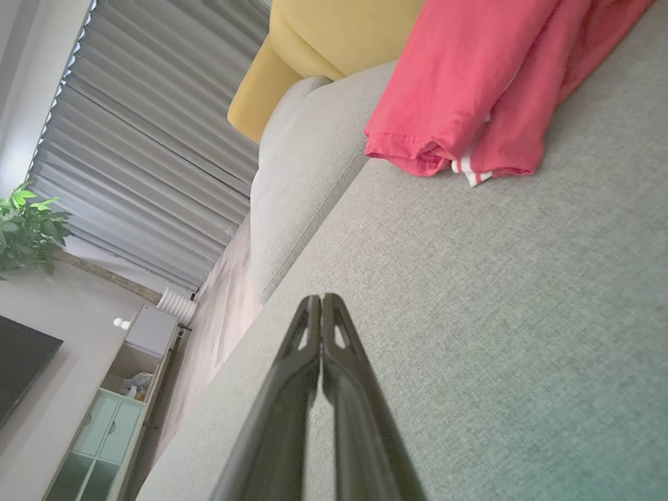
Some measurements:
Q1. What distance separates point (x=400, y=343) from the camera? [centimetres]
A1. 19.4

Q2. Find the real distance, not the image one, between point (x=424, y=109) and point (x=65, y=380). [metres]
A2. 3.030

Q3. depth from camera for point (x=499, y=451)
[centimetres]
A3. 12.9

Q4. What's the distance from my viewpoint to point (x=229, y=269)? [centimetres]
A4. 297.6

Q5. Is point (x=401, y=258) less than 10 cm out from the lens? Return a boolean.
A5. False

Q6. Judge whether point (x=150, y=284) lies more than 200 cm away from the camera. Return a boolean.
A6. True

